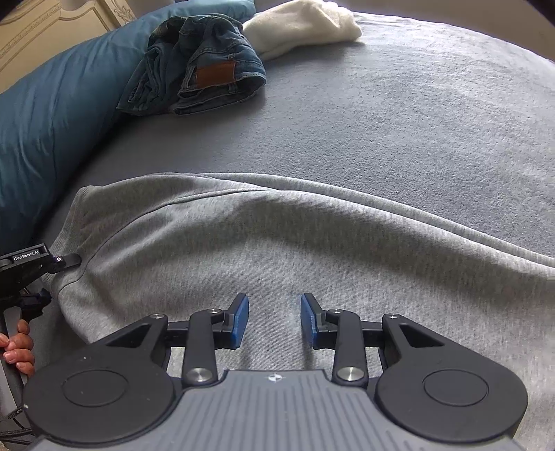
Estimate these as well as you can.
How far does point (297,101) lie from the point of view of this shot?
29.0cm

How far does point (412,85) lie from the point of view of this shot?
24.8cm

How far does point (155,242) lie from the point of view of this shot?
18.8cm

